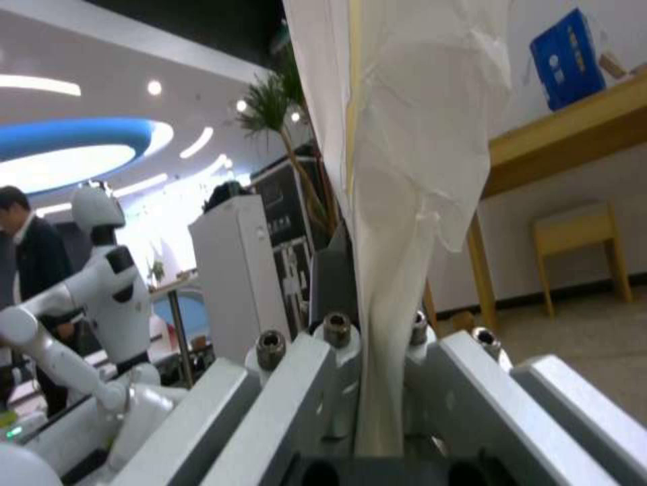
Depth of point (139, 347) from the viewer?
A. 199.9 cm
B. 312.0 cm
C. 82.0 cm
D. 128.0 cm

D

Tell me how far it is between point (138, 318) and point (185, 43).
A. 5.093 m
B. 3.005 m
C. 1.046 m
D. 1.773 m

B

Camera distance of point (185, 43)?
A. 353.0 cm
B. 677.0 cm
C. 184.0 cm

A

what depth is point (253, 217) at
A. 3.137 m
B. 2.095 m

B

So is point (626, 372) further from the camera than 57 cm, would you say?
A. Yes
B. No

A

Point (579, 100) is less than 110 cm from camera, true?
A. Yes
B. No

B

